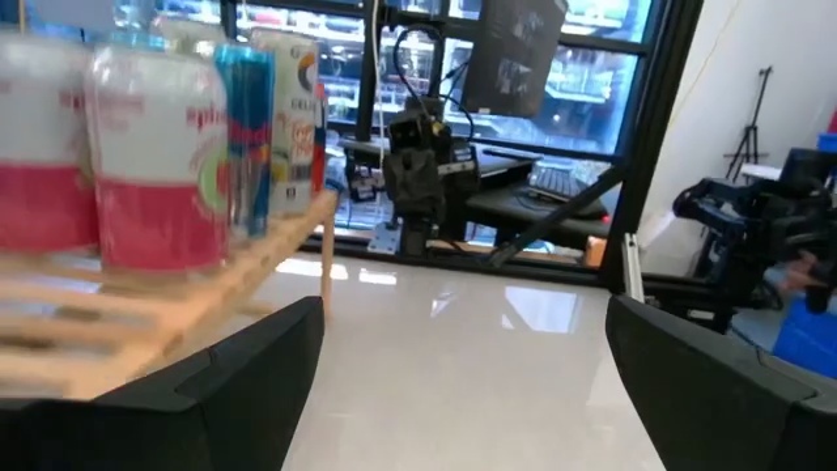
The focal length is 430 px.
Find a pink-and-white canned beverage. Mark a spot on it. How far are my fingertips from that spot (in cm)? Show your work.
Where the fingertips would meet: at (461, 314), depth ≈ 11.0 cm
Pink-and-white canned beverage: at (158, 97), depth ≈ 20.2 cm
Ahead = object depth − fingertip depth = 20.2 − 11.0 = 9.2 cm
Right of the fingertips ≈ -13.7 cm
Down from the fingertips ≈ -8.8 cm
Distance = √(ahead² + right² + down²) = √(9.2² + (-13.7)² + (-8.8)²) = 18.7 cm
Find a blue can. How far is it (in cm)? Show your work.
Position in the image: (245, 64)
Edges: (243, 46), (261, 235)
Apparent size = √((261 − 243)² + (235 − 46)²) = 190 px
Physical size ≈ 13.0 cm
Distance = focal length × physical size ÷ apparent size = 430 × 13.0 ÷ 190 = 29.4 cm
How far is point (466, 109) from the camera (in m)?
1.101
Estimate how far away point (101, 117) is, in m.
0.202
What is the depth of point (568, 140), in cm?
371.7
